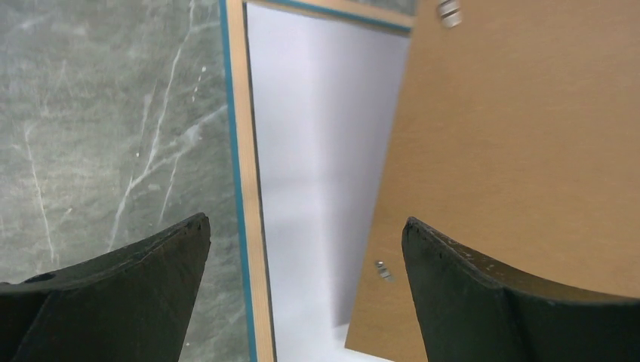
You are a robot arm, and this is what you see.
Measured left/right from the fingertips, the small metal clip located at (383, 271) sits 58 millimeters right.
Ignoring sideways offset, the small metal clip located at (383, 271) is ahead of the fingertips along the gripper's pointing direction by 33 millimeters.
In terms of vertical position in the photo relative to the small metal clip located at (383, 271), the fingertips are further up.
